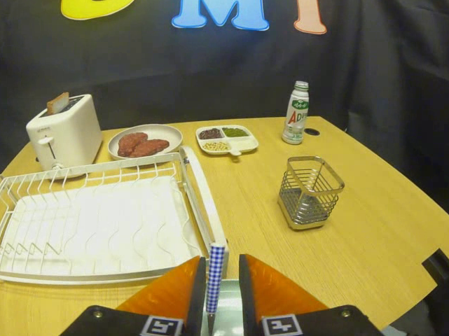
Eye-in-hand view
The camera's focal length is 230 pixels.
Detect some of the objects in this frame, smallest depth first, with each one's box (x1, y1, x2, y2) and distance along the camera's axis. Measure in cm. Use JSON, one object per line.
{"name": "white toaster", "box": [27, 94, 102, 171], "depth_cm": 39.3}
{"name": "bread slice", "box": [46, 92, 69, 115], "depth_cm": 42.5}
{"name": "brown meat piece", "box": [130, 139, 170, 158], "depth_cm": 54.1}
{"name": "brown meat piece", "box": [118, 132, 148, 157], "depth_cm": 55.9}
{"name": "white bottle", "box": [282, 80, 309, 144], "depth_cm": 56.1}
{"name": "white divided plate", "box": [195, 124, 258, 155], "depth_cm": 58.8}
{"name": "white divided plate", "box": [108, 124, 183, 160], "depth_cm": 60.9}

